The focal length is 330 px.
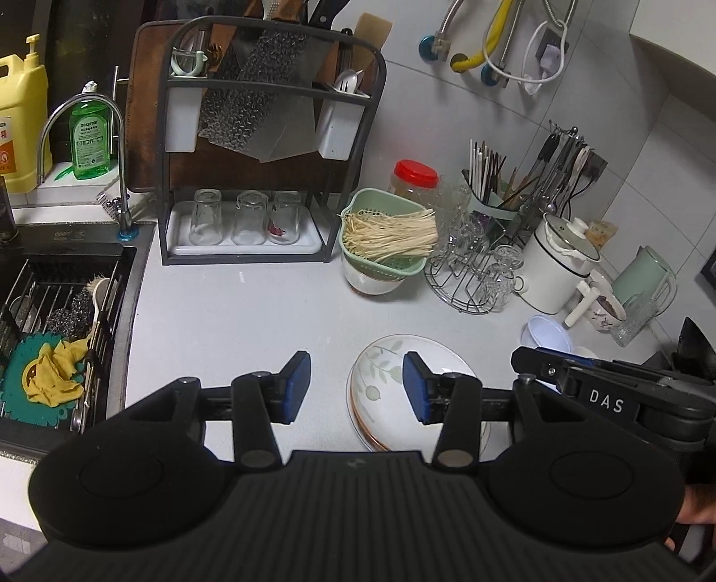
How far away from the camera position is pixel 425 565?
0.035m

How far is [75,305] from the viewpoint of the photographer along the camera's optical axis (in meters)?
0.398

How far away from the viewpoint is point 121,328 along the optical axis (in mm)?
373

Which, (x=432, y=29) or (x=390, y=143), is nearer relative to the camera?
(x=432, y=29)

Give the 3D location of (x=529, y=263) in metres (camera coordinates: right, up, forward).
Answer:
(0.390, 0.042, 0.693)

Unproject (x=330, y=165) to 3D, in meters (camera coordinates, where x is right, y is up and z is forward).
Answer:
(-0.047, 0.201, 0.560)

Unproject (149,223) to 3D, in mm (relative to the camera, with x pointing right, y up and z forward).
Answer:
(-390, 108, 537)

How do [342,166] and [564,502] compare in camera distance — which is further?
[342,166]

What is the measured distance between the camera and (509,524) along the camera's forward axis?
0.041 meters

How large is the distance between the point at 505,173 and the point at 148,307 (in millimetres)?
847

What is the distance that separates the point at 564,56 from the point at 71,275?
3.656 feet

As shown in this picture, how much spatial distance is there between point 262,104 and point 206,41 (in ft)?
0.399

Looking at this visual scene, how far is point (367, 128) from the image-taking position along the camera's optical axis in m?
0.454

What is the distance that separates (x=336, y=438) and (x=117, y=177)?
61.6cm

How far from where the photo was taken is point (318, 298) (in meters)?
0.535

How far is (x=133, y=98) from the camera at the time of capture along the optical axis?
390 millimetres

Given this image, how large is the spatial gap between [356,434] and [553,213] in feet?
2.384

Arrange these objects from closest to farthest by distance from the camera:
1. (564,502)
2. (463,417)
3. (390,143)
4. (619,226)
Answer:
(564,502), (463,417), (390,143), (619,226)

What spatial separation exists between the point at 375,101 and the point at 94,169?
577mm

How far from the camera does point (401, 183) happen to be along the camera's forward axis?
64.4 cm

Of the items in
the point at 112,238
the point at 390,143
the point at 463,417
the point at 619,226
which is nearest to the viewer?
the point at 463,417

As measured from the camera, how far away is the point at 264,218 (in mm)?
565
